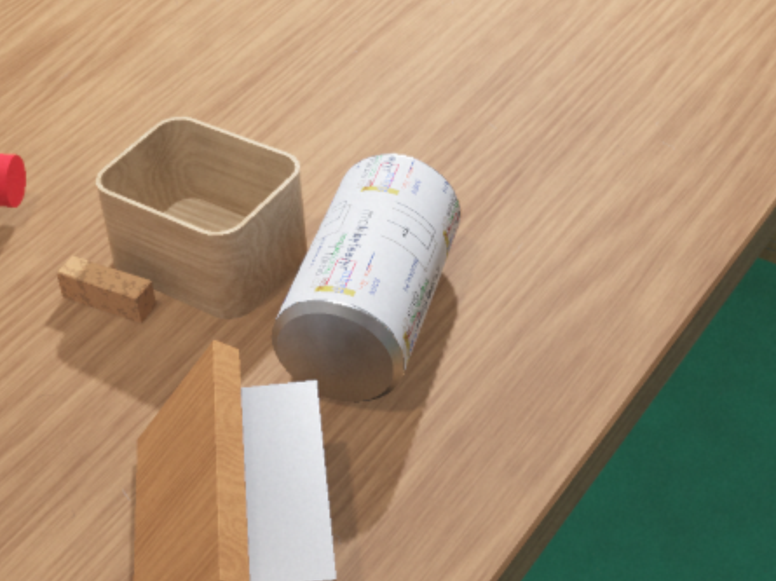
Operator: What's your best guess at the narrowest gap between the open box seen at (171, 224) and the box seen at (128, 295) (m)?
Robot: 0.01 metres.
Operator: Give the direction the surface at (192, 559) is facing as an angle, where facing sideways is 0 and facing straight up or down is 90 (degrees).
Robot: 36°.
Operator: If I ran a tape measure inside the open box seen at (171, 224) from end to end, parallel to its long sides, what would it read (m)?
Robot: 0.09 metres.
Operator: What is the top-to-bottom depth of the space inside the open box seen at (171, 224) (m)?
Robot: 0.06 metres.
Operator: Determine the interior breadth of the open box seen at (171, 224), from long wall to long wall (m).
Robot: 0.07 metres.
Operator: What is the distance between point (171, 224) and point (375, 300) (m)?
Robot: 0.12 metres.
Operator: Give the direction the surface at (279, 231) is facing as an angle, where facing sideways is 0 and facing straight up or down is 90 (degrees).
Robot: 0°.
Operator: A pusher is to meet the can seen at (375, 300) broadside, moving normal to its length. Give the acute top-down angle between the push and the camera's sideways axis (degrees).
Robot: 17°.
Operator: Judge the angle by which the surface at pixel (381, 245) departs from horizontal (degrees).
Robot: 18°.
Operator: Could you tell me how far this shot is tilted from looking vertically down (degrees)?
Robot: 48°.
